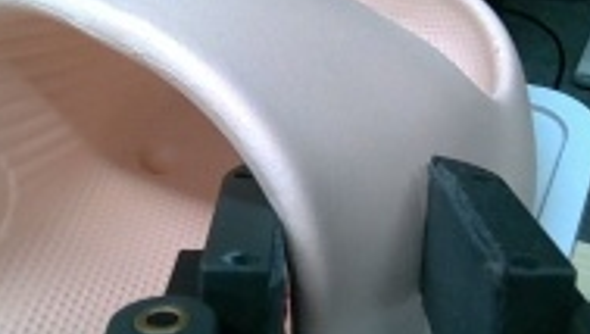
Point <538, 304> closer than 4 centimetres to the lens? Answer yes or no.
No.
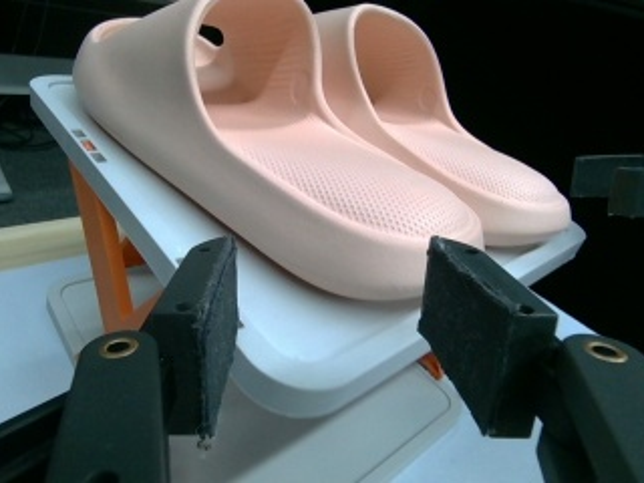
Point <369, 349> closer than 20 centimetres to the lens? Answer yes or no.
Yes.
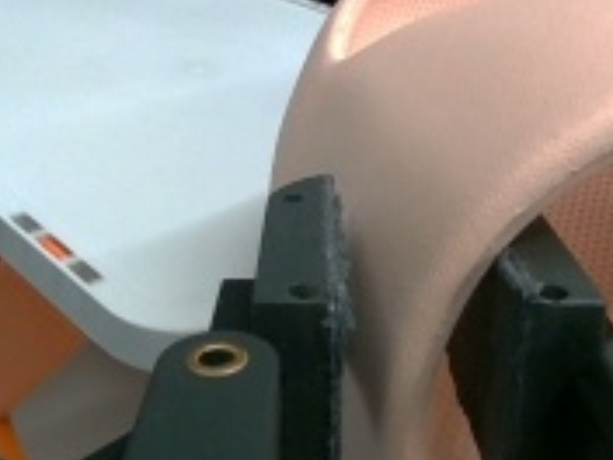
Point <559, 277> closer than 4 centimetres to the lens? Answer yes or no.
No.
